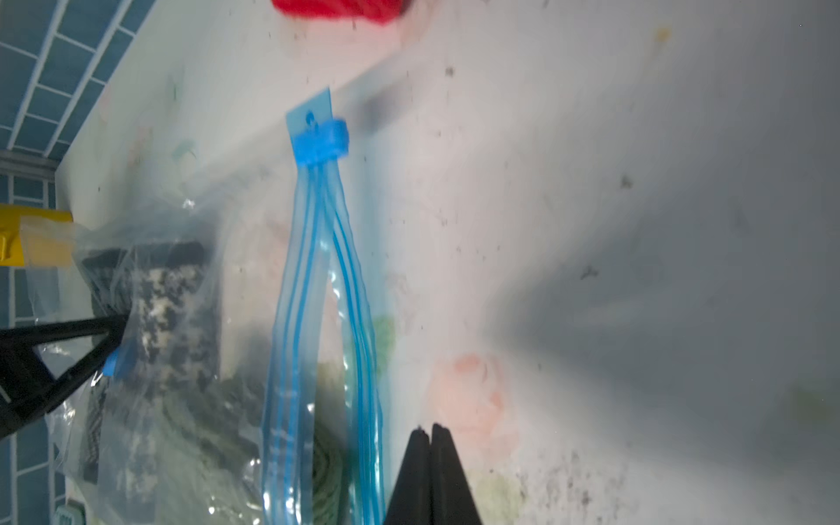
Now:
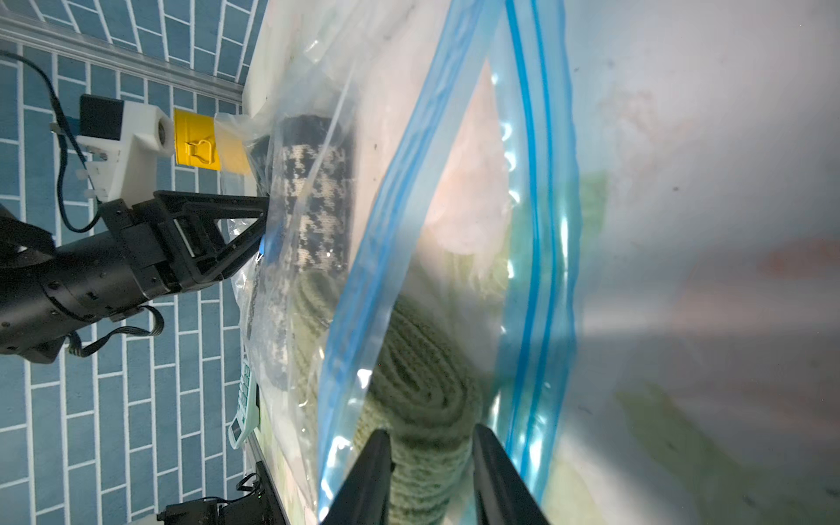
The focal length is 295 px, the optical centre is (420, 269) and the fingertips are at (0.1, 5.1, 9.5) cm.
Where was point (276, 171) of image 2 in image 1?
[128, 291]
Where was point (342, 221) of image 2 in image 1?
[209, 329]
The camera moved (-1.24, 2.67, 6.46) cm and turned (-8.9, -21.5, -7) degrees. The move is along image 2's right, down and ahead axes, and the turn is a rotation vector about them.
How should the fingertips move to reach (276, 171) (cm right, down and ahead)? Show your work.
In image 1: (128, 291)
Lens distortion: small, but non-square pixels can throw off triangulation
Estimated depth ~ 23.8 cm
Right of the camera ~ -11.7 cm
Down from the camera ~ -7.4 cm
From the fingertips = (right, down, depth) - fingertips = (-11.7, -7.4, 23.8) - (0.1, 5.1, 9.5) = (-11.8, -12.5, 14.3) cm
Between the fingers? no
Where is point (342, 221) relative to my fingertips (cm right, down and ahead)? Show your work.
In image 1: (209, 329)
Lens distortion: small, but non-square pixels can throw off triangulation
Estimated depth ~ 20.9 cm
Right of the camera ~ -5.5 cm
Down from the camera ~ -3.2 cm
From the fingertips = (right, down, depth) - fingertips = (-5.5, -3.2, 20.9) - (0.1, 5.1, 9.5) = (-5.6, -8.3, 11.4) cm
Between the fingers? no
